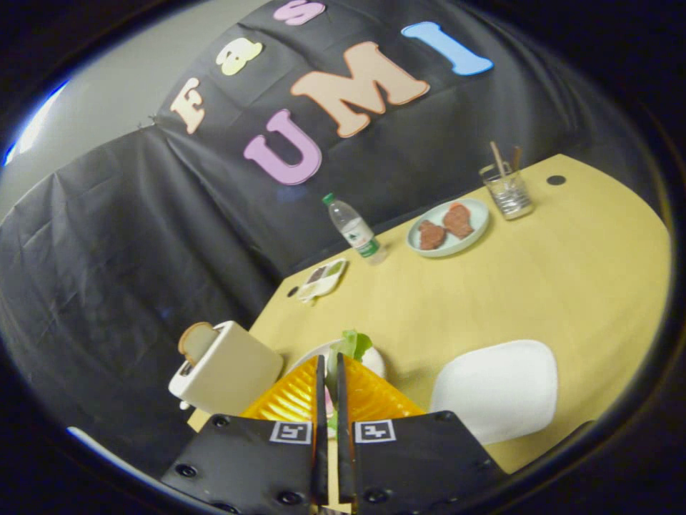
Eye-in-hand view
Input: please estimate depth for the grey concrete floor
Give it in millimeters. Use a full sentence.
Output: I can't see the grey concrete floor here.
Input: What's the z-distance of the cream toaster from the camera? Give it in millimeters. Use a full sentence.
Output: The cream toaster is at a depth of 349mm.
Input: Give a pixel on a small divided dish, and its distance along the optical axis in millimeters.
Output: <321, 279>, 719mm
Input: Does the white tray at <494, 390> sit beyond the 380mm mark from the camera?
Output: no
